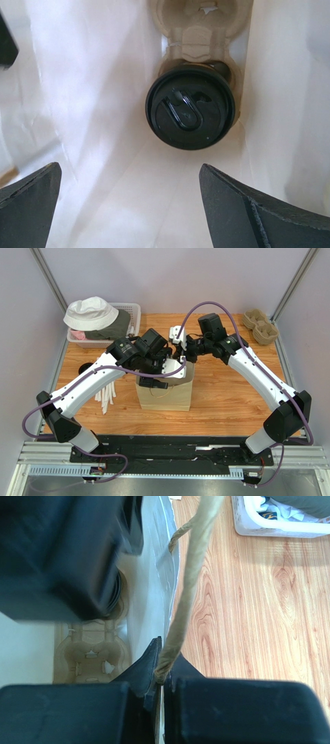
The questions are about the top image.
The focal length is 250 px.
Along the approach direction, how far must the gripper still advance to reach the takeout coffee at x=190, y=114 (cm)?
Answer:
Roughly 9.3 centimetres.
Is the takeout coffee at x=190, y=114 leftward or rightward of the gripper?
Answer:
Right.
